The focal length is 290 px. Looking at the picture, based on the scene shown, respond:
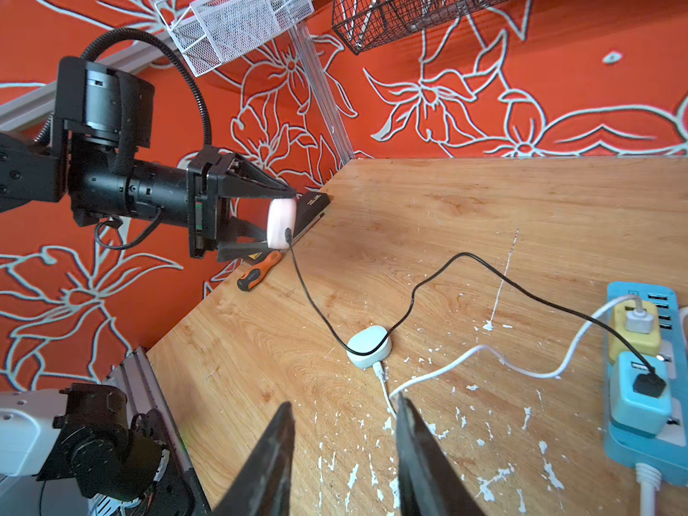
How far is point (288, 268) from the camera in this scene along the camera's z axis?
62.7 centimetres

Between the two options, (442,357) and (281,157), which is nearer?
(442,357)

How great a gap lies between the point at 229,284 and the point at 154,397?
24.9cm

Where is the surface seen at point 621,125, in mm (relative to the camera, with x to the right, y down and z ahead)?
(456, -203, 465)

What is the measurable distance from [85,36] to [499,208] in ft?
2.528

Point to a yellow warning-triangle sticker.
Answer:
(255, 256)

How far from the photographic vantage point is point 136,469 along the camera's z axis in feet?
1.160

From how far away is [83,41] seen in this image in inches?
19.47

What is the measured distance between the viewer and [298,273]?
59.1 centimetres

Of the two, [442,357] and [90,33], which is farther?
[90,33]

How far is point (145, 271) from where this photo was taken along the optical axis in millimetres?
629

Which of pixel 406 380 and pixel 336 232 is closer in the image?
pixel 406 380

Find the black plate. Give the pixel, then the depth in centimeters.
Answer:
(314,201), 74.8 centimeters

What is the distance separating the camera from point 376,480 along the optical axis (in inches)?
11.66

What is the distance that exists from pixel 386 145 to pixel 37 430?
814 mm

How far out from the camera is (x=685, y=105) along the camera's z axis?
1.341 feet

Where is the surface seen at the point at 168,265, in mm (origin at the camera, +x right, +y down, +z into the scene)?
(-398, 15, 658)

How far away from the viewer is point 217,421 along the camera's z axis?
0.421 meters

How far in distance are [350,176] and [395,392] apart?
2.024 ft
